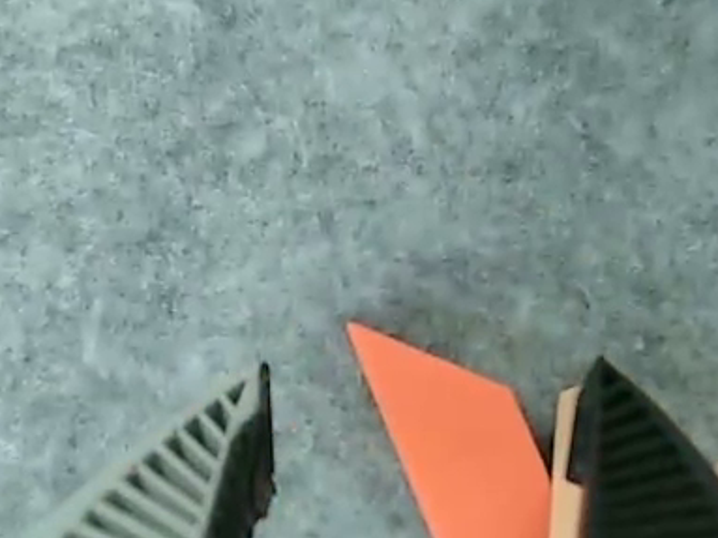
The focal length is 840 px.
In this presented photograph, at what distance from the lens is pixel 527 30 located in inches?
7.22

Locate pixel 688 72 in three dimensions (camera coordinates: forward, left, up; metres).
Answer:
(0.183, -0.071, 0.042)

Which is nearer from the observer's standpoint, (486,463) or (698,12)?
(486,463)

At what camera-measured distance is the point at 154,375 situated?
6.75 inches

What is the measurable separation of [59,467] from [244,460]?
0.247ft

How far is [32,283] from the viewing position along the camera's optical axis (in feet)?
0.567

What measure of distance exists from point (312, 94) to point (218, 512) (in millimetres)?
105

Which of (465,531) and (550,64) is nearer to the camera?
(465,531)

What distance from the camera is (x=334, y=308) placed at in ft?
0.571

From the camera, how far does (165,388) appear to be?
0.562 feet

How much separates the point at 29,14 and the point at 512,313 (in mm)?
120

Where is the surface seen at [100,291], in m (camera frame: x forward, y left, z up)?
(0.173, 0.053, -0.005)

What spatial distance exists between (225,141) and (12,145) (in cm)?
4.4

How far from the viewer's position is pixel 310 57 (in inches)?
7.14

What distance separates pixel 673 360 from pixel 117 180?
0.397 feet

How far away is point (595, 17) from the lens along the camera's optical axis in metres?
0.184

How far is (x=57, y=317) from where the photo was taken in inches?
6.78

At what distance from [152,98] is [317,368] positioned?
66mm

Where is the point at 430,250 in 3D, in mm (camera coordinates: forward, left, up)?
(176, -15, 4)

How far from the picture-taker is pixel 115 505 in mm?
99
